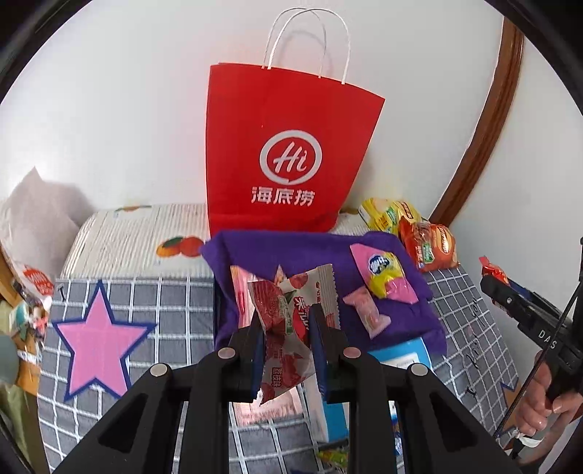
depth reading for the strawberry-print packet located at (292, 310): 12.1 cm.
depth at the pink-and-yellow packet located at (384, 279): 32.8 cm.
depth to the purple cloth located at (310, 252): 36.4 cm.
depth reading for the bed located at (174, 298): 27.2 cm.
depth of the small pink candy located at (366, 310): 30.0 cm.
